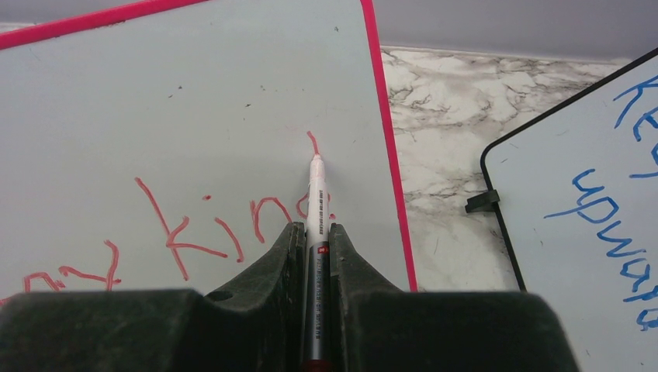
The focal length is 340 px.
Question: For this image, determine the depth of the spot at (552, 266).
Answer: Around 29.1cm.

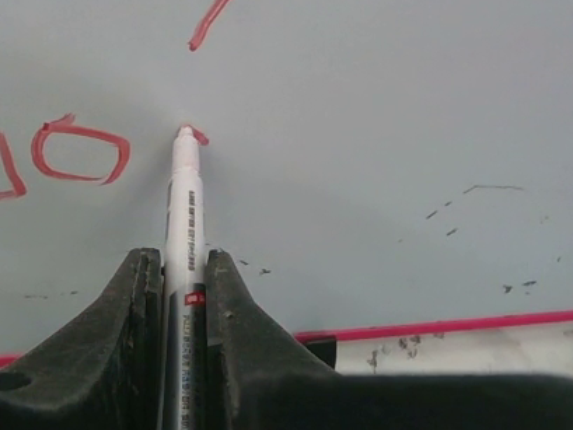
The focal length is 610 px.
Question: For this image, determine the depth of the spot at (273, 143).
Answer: Around 20.4cm.

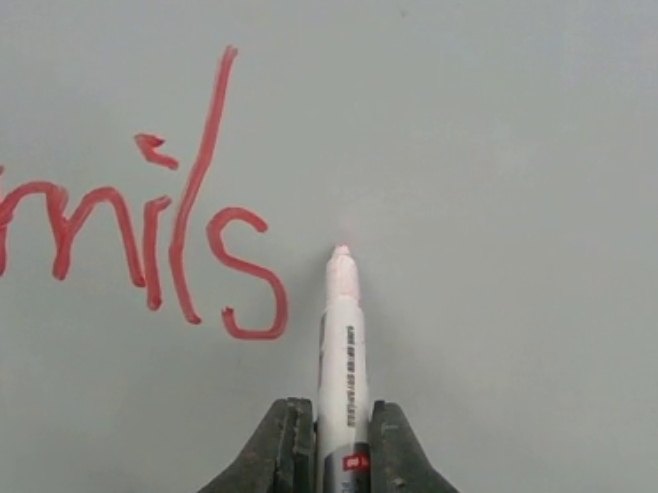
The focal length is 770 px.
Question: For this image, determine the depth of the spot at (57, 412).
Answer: Around 23.1cm.

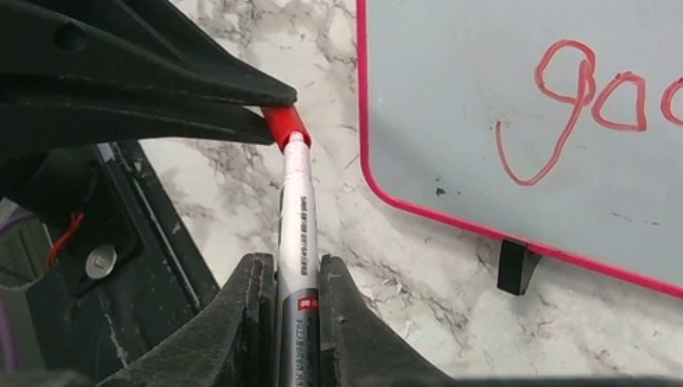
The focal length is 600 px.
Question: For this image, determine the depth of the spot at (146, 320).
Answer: Around 43.6cm.

